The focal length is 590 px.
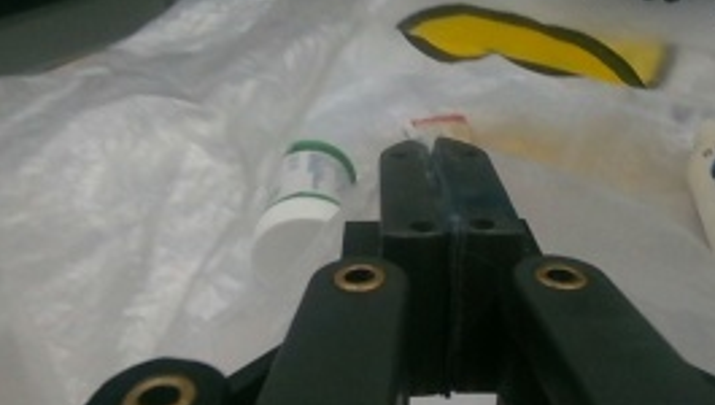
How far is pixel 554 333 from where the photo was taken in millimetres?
67

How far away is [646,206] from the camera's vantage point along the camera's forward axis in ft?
0.809

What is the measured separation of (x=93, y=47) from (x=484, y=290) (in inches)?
71.43

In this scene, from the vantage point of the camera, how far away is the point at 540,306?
2.84 inches

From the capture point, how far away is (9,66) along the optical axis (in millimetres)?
1558

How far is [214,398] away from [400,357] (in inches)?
0.80

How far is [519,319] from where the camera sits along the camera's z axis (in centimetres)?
7.6

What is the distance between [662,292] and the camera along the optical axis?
0.210 m

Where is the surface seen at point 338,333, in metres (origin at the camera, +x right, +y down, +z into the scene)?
(-0.002, 0.015, 0.069)

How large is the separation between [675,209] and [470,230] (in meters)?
0.198

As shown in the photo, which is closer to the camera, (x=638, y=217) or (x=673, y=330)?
(x=673, y=330)

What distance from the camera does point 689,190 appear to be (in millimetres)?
250

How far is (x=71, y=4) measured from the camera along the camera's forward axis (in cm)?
161.2

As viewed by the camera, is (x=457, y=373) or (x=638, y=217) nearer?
(x=457, y=373)

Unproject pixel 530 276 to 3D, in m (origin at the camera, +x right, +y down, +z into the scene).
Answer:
(0.024, 0.010, 0.079)

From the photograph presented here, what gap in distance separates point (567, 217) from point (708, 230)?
0.181ft

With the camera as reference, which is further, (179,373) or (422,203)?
(422,203)
